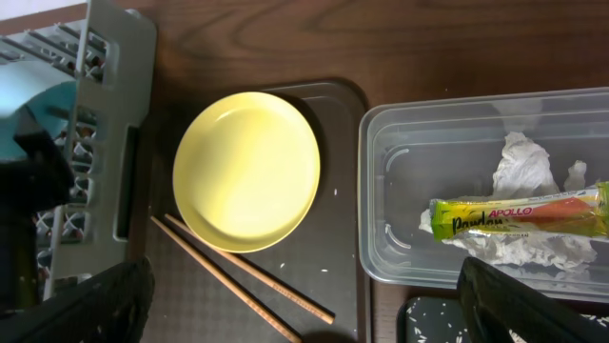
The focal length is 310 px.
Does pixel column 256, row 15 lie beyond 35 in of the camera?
No.
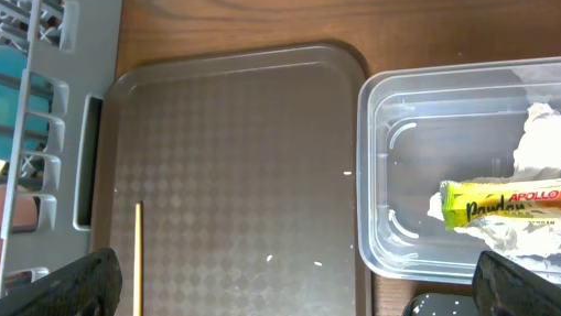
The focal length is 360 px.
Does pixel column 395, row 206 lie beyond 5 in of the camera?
Yes.
